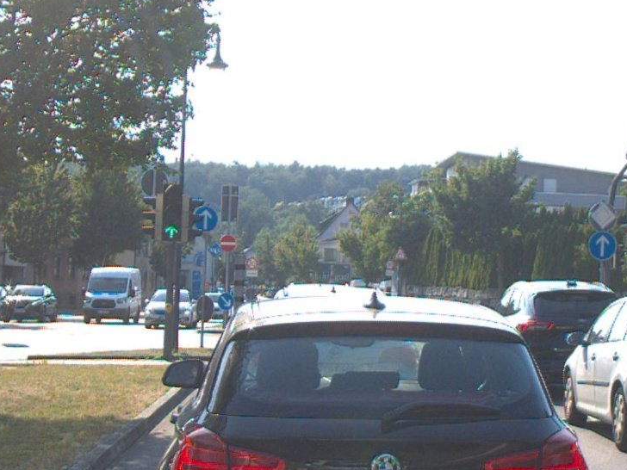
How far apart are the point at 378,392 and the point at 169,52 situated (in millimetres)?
11878

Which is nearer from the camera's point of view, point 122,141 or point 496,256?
point 122,141

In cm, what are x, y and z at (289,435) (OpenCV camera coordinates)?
(-8, 67, 485)

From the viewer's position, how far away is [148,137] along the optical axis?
659 inches

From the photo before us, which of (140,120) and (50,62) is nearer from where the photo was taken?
(50,62)

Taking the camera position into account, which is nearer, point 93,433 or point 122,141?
point 93,433

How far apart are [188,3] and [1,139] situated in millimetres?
3086

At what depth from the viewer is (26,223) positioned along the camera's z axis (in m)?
75.6

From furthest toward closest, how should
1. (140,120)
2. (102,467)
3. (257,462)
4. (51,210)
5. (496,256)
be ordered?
(51,210) > (496,256) > (140,120) > (102,467) > (257,462)

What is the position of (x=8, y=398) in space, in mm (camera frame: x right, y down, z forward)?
(-3705, 1896, 16849)

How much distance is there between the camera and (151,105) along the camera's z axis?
1631 cm

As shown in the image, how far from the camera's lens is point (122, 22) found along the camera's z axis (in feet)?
53.3

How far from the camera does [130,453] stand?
12.5 meters

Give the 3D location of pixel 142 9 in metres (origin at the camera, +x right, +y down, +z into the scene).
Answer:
(-1.98, -2.48, 16.18)

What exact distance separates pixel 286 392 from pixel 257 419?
0.84 feet

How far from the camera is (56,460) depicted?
10.8 m

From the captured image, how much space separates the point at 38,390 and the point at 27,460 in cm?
794

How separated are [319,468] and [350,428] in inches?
7.5

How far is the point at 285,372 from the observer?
20.4ft

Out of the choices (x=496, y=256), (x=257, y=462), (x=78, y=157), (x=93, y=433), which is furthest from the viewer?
(x=496, y=256)

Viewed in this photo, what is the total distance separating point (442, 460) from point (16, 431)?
8.71 metres

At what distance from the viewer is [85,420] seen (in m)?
14.2

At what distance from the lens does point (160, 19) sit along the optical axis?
16.6m
